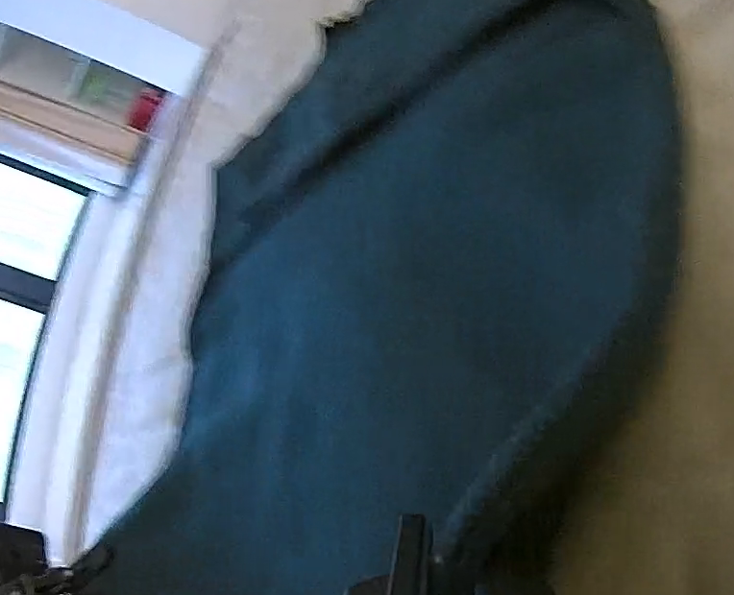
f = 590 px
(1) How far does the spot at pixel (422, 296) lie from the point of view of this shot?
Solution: Approximately 25.1 centimeters.
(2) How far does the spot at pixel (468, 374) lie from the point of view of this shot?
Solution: Approximately 21.1 centimeters.
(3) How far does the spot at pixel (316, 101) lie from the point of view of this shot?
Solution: Approximately 46.6 centimeters.
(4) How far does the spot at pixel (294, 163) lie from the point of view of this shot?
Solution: Approximately 44.1 centimeters.
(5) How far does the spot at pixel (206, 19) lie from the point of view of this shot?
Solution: Approximately 210.4 centimeters.
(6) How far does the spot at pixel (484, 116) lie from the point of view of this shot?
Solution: Approximately 26.6 centimeters.
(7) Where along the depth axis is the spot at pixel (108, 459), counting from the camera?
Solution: 75.0 centimeters or so.
